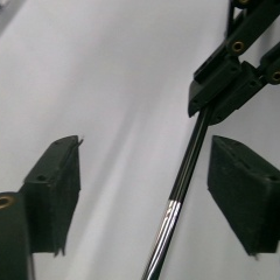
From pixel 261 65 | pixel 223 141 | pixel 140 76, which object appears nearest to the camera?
pixel 223 141

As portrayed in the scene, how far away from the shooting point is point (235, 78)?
14.9 cm

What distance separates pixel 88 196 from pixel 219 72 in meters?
0.125

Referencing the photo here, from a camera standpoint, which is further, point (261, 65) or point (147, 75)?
point (147, 75)

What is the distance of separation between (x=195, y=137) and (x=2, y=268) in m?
0.118

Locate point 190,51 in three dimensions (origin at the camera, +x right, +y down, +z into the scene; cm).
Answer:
(5.0, -8.9, 25.9)

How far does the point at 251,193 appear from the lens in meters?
0.078

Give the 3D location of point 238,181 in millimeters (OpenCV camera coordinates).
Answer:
(31, 13, 84)

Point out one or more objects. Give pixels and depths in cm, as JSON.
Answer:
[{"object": "thin rod", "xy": [182, 175], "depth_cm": 13.6}]

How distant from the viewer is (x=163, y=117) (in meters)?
0.226

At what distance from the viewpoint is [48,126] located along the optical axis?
208 millimetres

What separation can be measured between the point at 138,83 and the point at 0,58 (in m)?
0.133

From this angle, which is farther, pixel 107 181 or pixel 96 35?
pixel 96 35

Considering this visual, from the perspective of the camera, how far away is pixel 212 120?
6.19 inches

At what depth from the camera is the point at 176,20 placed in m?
0.274

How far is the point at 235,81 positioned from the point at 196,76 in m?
0.022

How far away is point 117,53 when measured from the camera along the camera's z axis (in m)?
0.247

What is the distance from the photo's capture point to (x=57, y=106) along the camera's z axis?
21.6 cm
